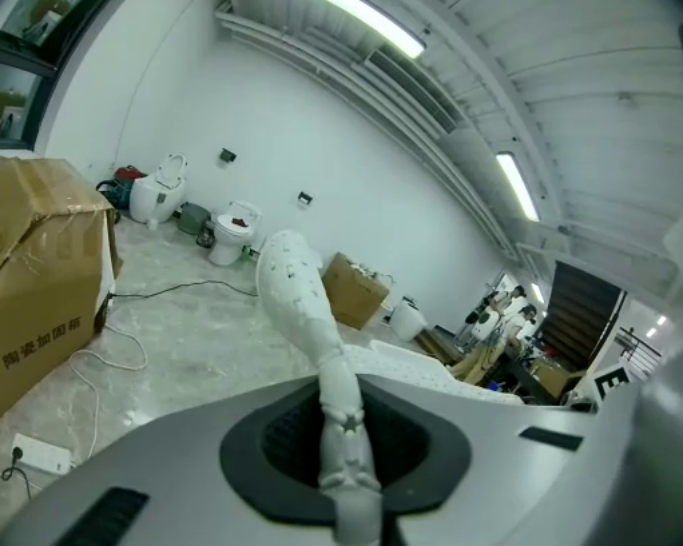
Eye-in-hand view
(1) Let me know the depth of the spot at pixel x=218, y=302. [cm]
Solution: about 143.2 cm
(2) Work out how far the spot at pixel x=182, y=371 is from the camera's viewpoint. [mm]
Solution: about 776 mm
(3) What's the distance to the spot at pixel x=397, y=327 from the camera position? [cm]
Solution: about 329.2 cm
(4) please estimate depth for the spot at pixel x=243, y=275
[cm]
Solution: about 207.5 cm
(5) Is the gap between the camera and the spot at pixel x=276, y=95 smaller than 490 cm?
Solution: yes
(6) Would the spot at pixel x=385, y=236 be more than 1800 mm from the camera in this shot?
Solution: yes
